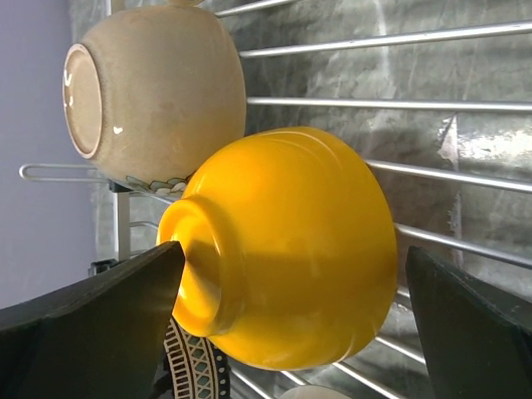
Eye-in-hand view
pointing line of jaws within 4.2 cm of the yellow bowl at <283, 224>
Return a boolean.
True
